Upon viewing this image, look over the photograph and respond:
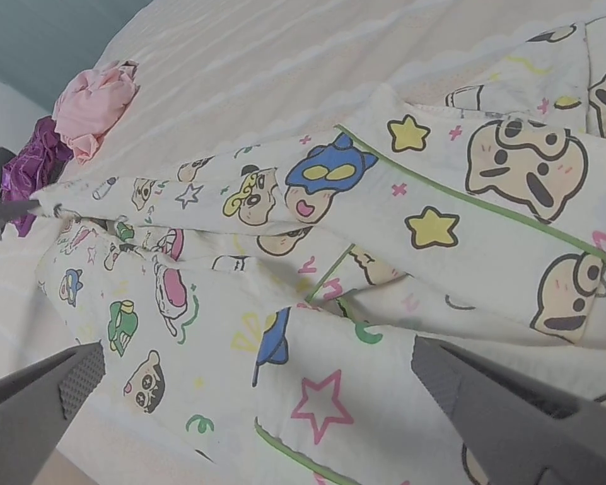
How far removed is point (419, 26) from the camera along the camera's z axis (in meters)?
0.208

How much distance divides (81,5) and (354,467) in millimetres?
2142

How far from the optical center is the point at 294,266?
185mm

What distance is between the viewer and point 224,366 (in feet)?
0.558

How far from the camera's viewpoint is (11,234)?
0.675 m

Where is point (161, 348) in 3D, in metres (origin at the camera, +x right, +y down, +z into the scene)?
(-0.091, 0.073, 0.202)

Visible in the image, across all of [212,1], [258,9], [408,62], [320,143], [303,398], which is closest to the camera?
[303,398]

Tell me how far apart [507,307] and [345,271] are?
0.233 ft

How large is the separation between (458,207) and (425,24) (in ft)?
0.528

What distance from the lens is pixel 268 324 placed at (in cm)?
14.1

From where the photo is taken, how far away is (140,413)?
201 millimetres

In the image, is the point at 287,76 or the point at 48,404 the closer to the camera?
the point at 48,404

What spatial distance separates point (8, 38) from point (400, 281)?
2.575 metres

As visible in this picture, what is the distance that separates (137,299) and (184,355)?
76 mm

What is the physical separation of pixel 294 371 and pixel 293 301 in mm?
31

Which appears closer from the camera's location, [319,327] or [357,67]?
[319,327]

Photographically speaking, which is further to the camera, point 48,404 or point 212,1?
point 212,1

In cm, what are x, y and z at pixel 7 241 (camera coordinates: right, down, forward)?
(-78.6, 2.9, 66.6)

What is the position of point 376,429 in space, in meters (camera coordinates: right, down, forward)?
(0.026, 0.063, 0.104)

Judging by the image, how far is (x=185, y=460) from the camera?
0.171 metres

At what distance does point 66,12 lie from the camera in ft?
4.090

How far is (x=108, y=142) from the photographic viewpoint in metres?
0.492

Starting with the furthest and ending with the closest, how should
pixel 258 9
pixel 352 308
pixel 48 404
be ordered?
pixel 258 9, pixel 352 308, pixel 48 404
